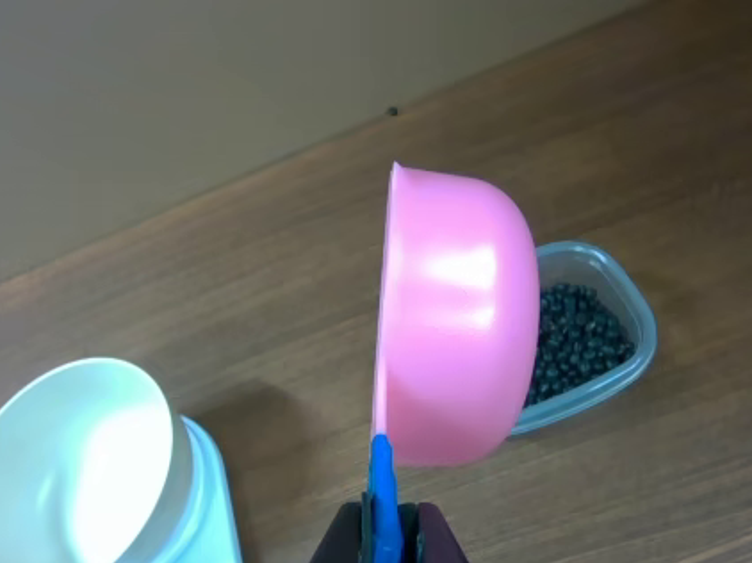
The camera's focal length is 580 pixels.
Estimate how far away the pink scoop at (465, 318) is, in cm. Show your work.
True size: about 3.1 cm
Opposite edges: (379, 313), (538, 323)
Size in the image = sqrt((538 - 379)^2 + (323 - 313)^2) = 159 px
Distance = focal length * true size / size in the image = 580 * 3.1 / 159 = 11.3 cm
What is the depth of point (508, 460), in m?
0.426
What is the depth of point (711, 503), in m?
0.381
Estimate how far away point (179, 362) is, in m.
0.539
